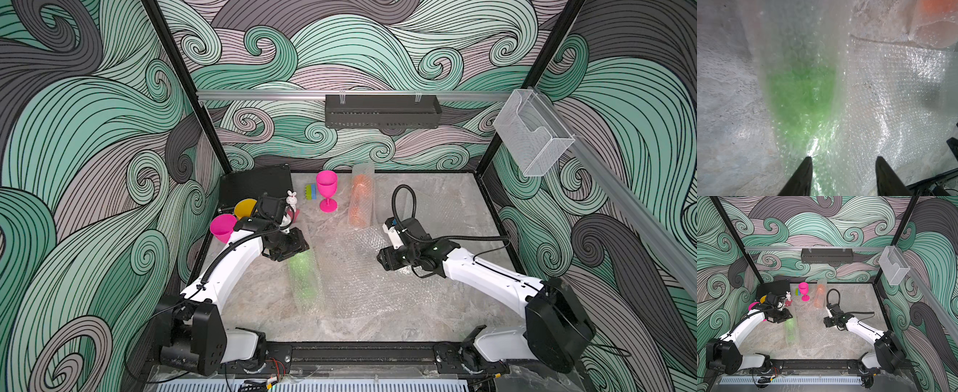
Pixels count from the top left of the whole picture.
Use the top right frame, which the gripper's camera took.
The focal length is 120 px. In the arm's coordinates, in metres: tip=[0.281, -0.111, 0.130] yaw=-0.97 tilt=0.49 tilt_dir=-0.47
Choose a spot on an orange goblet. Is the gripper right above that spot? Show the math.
Orange goblet: pixel (940, 5)
Where the gripper would land: (813, 108)
Offset right in the image ≈ 0.189 m
Offset up in the image ≈ 0.148 m
Image right, in the arm's axes = (cos(yaw), sin(yaw)) = (cos(-0.97), sin(-0.97)) = (0.565, -0.825)
Image up, in the arm's axes = (-sin(yaw), cos(yaw)) = (0.825, 0.565)
Move = offset right × image right + offset up × image up = 0.189 × (0.565, -0.825) + 0.148 × (0.825, 0.565) = (0.229, -0.072) m
New position = tip + move = (0.281, -0.111) + (0.229, -0.072) = (0.510, -0.183) m
Distance to move = √(0.229² + (-0.072)²) = 0.240 m
Lined up (within 0.02 m)? 0.240 ≥ 0.02, so no
